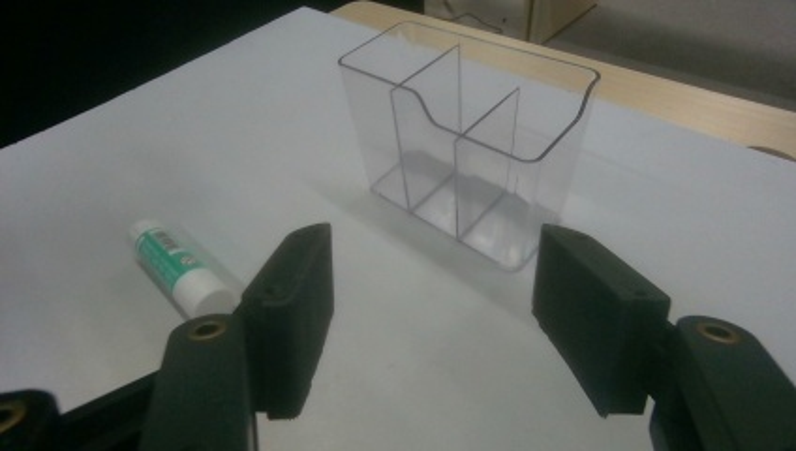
Sliding the organizer at (468, 106) over to the glue stick at (203, 295) would move it in the image in this vertical direction: down.
For the organizer at (468, 106) to get to the glue stick at (203, 295), it must be dragged across the image to the left.
